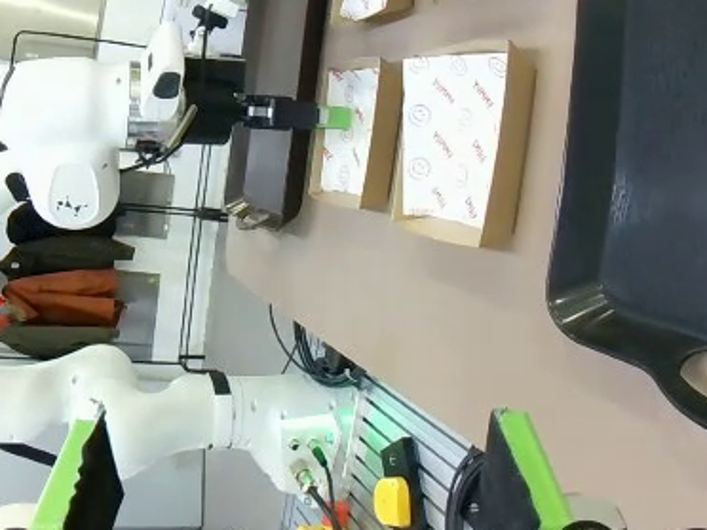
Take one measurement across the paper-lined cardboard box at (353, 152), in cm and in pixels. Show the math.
Actual size ≈ 14.6 cm
Edge pixels: (347, 205), (365, 60)
Size in the image = sqrt((365 - 347)^2 + (205 - 60)^2) = 146 px
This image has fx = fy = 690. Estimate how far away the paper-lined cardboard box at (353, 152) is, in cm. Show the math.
Depth = focal length * actual size / size in the image = 690 * 14.6 / 146 = 69.0 cm
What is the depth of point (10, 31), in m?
3.911
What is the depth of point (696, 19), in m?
0.312
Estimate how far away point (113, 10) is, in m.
4.101
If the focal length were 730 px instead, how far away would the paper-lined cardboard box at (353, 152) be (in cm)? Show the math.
Depth = focal length * actual size / size in the image = 730 * 14.6 / 146 = 73.0 cm
